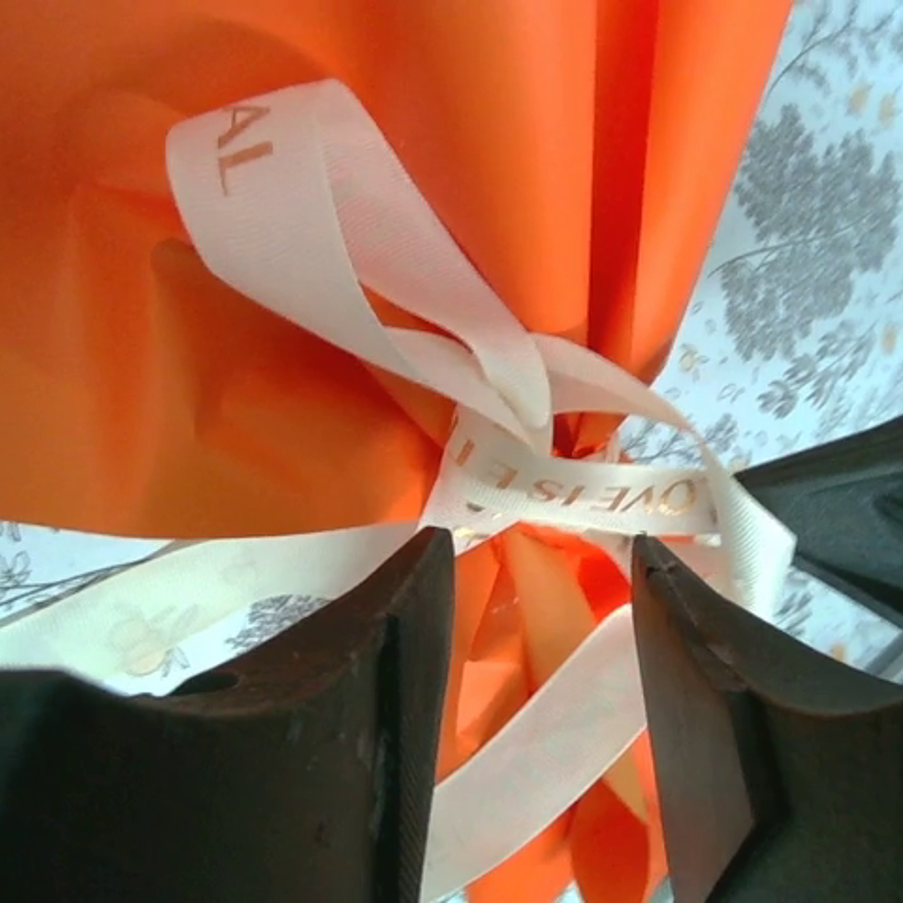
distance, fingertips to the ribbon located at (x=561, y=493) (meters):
0.016
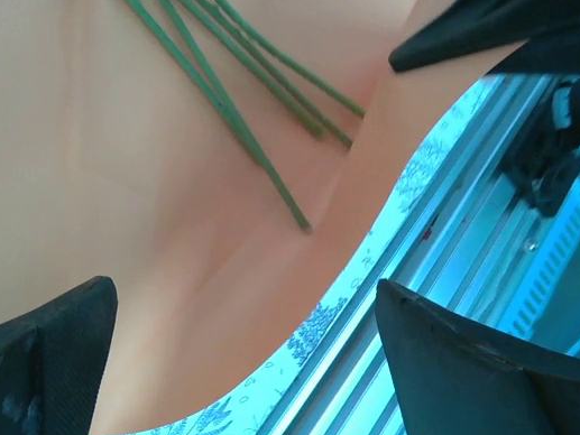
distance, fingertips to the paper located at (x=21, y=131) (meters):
0.147
